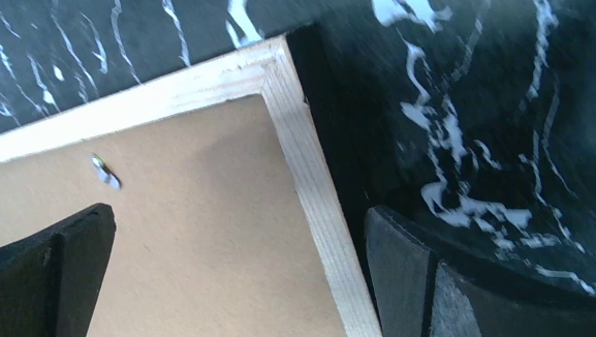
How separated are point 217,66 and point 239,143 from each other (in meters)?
0.035

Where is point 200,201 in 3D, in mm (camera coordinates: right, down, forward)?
(-44, 15, 199)

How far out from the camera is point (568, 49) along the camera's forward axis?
11.7 cm

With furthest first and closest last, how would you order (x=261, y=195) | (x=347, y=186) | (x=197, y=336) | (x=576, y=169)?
(x=197, y=336) → (x=261, y=195) → (x=347, y=186) → (x=576, y=169)

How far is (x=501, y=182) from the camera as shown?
0.139 metres

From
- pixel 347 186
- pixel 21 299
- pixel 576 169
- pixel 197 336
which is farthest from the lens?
pixel 197 336

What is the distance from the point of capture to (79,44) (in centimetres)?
20.3

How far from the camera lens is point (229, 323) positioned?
0.223 metres

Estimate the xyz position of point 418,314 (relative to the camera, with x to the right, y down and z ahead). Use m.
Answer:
(0.027, 0.033, 0.104)

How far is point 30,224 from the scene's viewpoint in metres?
0.295

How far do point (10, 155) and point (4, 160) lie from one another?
0.62 inches

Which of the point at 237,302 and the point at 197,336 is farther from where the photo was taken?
the point at 197,336

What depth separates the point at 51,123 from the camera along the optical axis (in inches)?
8.51

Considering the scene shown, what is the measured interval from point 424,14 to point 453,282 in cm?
7.7

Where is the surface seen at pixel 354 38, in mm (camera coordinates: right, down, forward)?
(17, -40, 141)

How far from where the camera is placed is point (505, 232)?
145mm

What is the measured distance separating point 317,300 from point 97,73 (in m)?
0.145

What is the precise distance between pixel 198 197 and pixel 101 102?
0.060 metres

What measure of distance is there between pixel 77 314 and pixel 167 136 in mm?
93

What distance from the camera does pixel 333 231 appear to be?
0.153m

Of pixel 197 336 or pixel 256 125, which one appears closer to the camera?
pixel 256 125

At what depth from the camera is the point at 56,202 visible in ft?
0.866

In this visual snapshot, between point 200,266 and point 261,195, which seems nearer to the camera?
point 261,195
